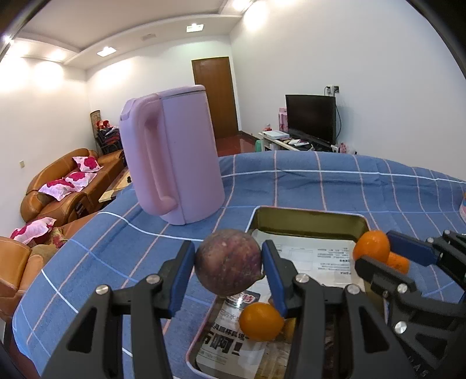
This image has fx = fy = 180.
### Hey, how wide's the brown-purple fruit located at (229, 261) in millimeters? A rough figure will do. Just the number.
45

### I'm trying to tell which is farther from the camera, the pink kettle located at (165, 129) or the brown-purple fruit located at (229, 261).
pink kettle

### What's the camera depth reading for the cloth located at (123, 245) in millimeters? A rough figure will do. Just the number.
242

